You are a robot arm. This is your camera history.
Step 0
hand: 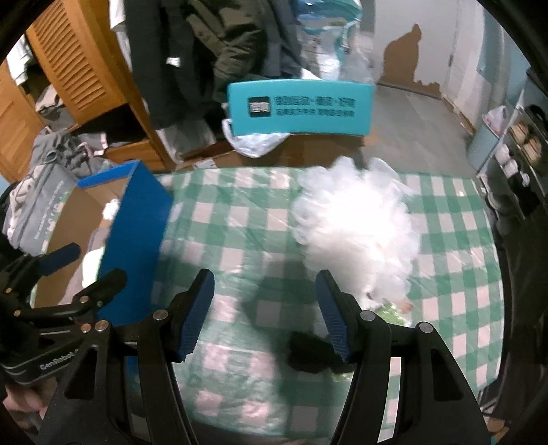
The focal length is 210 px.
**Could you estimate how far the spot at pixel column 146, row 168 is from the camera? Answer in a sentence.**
That's 28.3 centimeters.

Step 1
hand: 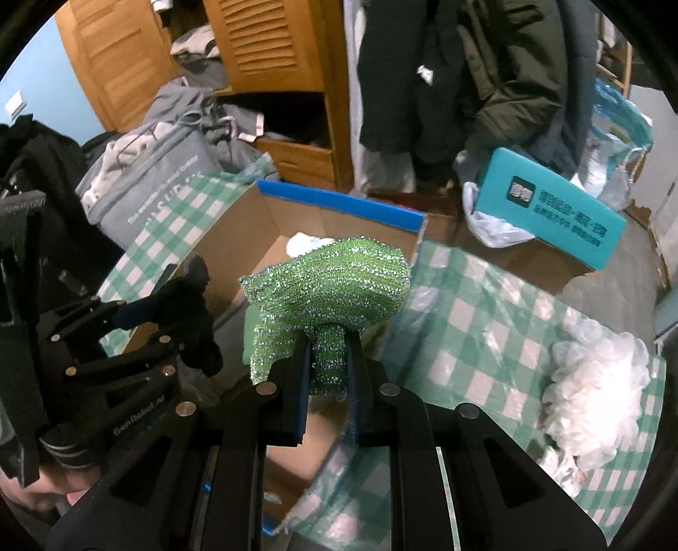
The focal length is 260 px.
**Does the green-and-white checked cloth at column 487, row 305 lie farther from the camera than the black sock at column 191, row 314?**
Yes.

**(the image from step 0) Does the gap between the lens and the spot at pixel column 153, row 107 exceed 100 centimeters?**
No.

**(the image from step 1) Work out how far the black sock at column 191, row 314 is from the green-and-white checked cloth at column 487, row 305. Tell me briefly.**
roughly 32.0 centimeters

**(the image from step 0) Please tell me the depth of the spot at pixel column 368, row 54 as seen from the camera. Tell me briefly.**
36.8 centimeters.

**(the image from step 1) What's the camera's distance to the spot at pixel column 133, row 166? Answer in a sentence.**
It's roughly 41.4 centimeters from the lens.

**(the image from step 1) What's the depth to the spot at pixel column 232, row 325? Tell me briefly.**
Looks like 28.3 centimeters.

